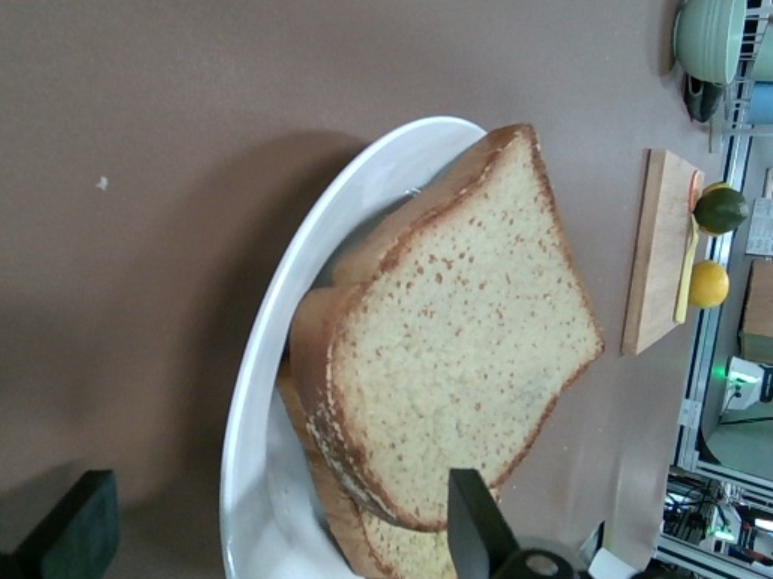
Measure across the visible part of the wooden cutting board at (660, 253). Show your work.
True size ≈ 23.2 cm
Edges: (648, 346), (674, 155)
Apparent size = √((674 - 648)² + (346 - 155)²) = 193 px
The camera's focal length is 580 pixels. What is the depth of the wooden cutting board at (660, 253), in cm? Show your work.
Distance from the camera = focal length × true size / apparent size = 580 × 23.2 / 193 = 69.7 cm
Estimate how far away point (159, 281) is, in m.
0.170
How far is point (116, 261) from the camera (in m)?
0.159
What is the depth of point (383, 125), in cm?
24.6
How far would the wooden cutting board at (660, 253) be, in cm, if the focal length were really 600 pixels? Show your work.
Distance from the camera = focal length × true size / apparent size = 600 × 23.2 / 193 = 72.1 cm
